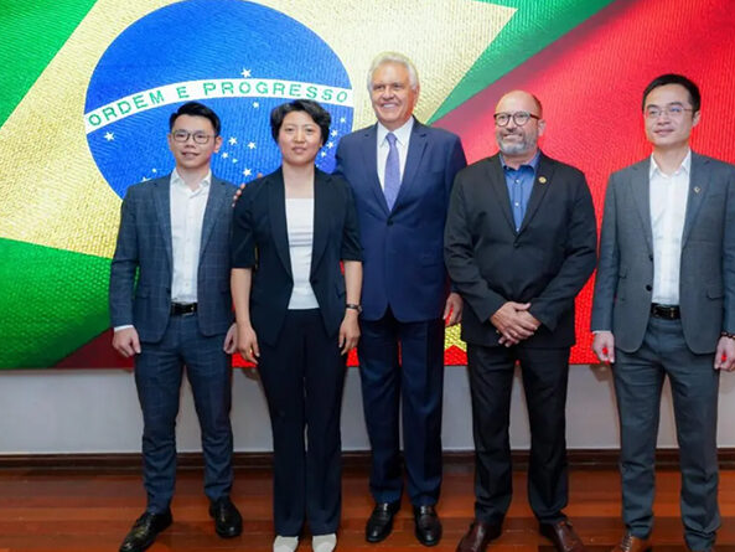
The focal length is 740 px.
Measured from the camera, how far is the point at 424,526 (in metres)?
3.02

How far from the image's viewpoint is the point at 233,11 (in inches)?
144

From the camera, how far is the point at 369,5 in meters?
3.62

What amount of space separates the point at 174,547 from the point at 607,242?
213 cm

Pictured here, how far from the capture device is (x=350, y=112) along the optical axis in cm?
368

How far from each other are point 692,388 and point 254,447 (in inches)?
87.5

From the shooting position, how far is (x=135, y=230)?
2.98 metres

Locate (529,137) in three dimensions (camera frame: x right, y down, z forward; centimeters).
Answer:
(60, -52, 274)

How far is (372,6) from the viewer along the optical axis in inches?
143

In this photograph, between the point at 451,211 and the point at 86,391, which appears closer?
the point at 451,211

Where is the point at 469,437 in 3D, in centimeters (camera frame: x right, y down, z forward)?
(54, 85, 390)

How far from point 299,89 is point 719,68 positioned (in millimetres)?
2059

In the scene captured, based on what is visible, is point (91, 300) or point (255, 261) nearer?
point (255, 261)

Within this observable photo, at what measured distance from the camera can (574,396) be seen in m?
3.84

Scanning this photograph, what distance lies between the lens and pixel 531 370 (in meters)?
2.81

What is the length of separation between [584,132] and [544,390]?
1460mm

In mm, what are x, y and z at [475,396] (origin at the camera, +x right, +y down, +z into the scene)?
(424, 473, 2898)

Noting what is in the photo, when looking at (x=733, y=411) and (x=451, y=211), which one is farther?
(x=733, y=411)

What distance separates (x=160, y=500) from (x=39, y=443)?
122 cm

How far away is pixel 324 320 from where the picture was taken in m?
2.76

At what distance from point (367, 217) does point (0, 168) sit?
202 centimetres
